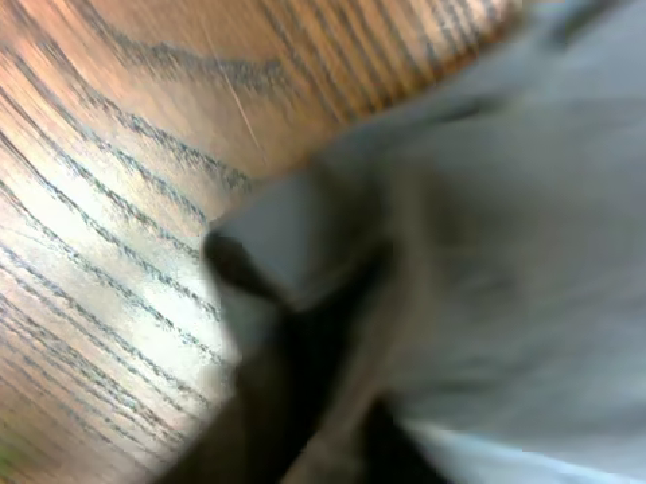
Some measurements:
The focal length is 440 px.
Prompt: How far away does the grey shorts at (522,202) sit from the point where this was shot?
1) 0.045 meters 2) 0.012 meters 3) 0.087 meters 4) 0.024 meters
Response: 3)

Prompt: Find the distance between the spot at pixel (57,256) and the camera.
1) 0.091 meters 2) 0.042 meters
Response: 1)

Prompt: Estimate how far from the lens the spot at pixel (131,277) is.
1) 0.092 meters 2) 0.056 meters
Response: 1)

Prompt: Is the spot at pixel (425,120) nearer to the camera than the spot at pixel (425,422), or the other way round?
1) the spot at pixel (425,120) 2) the spot at pixel (425,422)
Response: 1)

